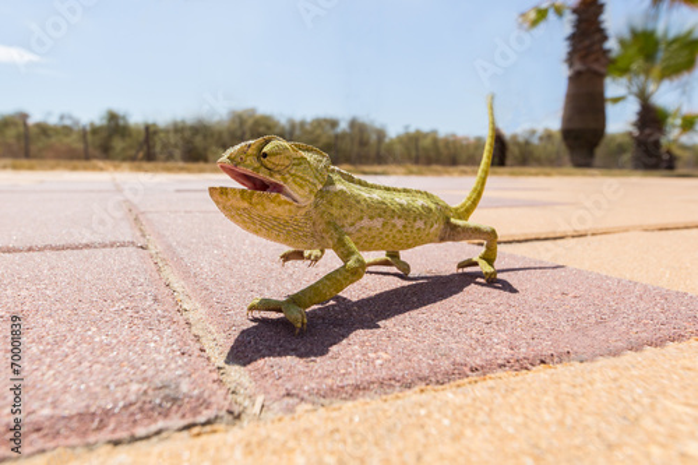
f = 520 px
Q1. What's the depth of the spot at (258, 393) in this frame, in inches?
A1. 4.9 in

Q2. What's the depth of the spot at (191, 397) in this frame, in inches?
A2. 4.7 in

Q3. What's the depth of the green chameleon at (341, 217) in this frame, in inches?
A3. 7.8 in

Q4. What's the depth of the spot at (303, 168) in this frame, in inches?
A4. 7.2 in

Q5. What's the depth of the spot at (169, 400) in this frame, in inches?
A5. 4.7 in

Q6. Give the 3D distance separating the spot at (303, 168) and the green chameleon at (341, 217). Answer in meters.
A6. 0.026 m

